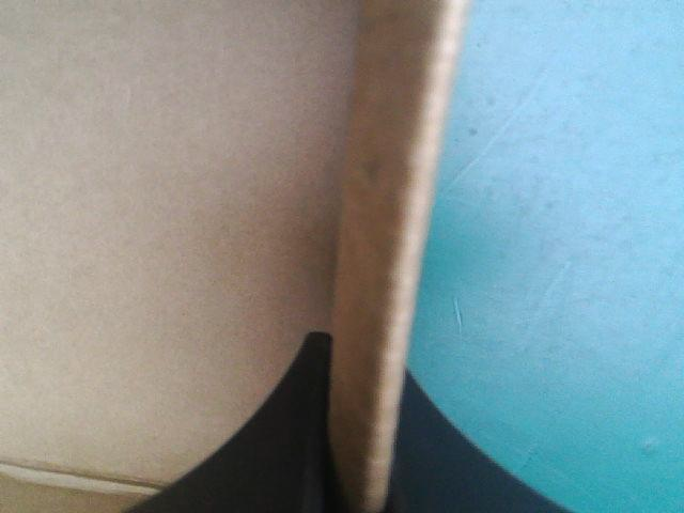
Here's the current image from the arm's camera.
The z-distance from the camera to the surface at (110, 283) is 0.17 m.
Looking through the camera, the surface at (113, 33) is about 0.15 m away.
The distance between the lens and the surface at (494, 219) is 0.16 m.
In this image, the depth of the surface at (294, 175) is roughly 0.16 m.
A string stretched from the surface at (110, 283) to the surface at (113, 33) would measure 0.08 m.
